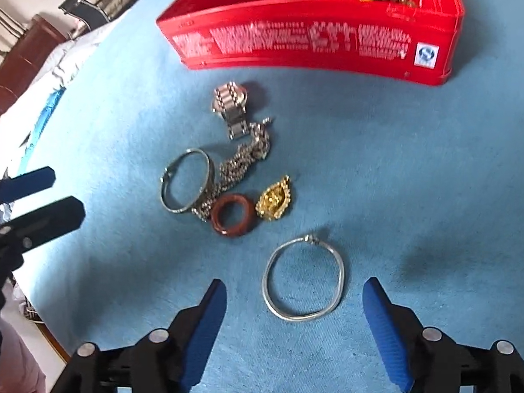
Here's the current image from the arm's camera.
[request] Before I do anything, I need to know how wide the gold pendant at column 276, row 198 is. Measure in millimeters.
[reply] 17 millimeters
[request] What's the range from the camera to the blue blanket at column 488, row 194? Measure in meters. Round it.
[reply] 0.13 meters
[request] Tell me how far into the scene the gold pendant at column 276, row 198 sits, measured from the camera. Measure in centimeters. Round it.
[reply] 16 centimeters
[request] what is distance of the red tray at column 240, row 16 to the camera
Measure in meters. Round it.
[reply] 0.15 meters
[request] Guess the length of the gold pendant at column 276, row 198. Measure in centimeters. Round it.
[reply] 3 centimeters
